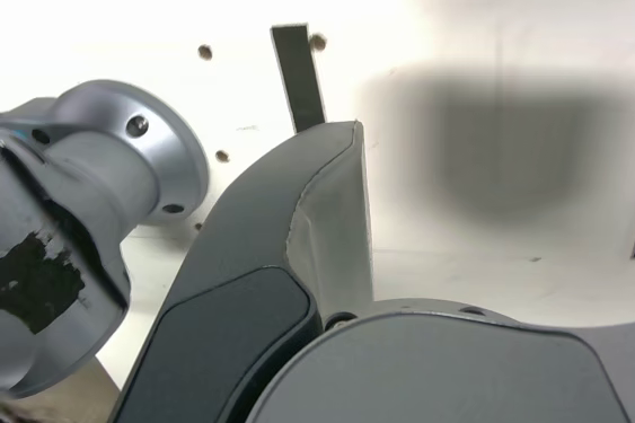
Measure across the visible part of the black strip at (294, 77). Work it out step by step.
True size ~ 1.8 cm
Edges: (283, 80), (315, 73)
Size in pixels = sqrt((315 - 283)**2 + (80 - 73)**2) = 33 px
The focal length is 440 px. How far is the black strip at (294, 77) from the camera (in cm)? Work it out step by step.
Depth = focal length * true size / size in pixels = 440 * 1.8 / 33 = 24.0 cm
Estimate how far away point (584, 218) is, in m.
0.25
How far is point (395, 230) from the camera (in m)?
0.28
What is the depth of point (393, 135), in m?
0.24
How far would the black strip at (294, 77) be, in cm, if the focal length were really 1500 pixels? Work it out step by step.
Depth = focal length * true size / size in pixels = 1500 * 1.8 / 33 = 81.8 cm
